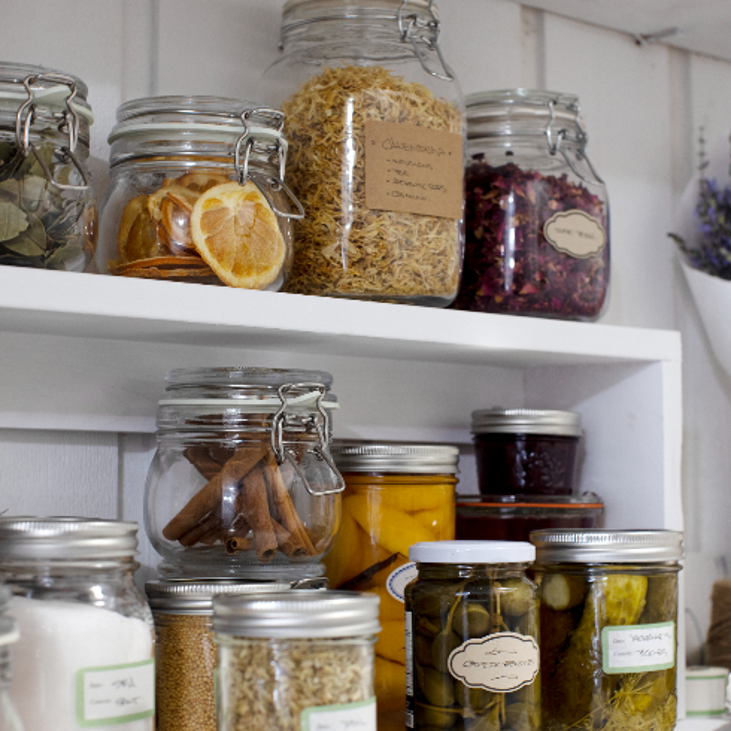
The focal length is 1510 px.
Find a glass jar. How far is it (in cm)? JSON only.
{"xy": [533, 209], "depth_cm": 99.1}
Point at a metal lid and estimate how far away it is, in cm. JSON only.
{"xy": [297, 615], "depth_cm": 74.4}
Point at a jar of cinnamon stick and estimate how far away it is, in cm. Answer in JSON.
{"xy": [243, 475], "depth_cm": 84.6}
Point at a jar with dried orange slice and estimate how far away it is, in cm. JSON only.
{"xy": [199, 194], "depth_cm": 84.6}
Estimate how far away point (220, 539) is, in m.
0.845
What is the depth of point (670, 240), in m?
1.251
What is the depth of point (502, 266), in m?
0.991
